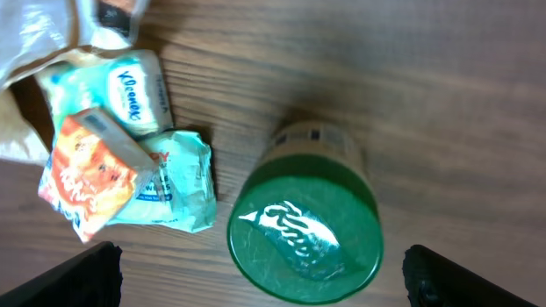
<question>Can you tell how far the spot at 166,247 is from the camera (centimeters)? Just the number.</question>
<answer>24.7</answer>
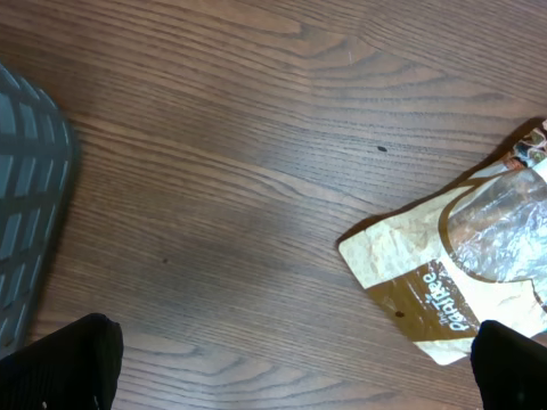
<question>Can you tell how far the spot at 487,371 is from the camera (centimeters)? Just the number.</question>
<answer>8.6</answer>
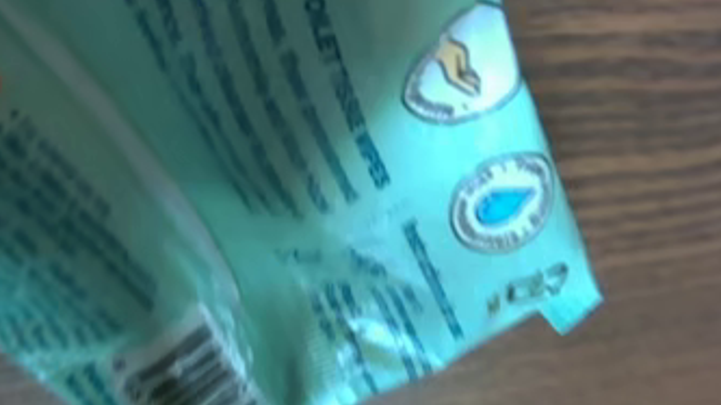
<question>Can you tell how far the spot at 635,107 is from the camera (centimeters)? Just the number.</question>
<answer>10.9</answer>
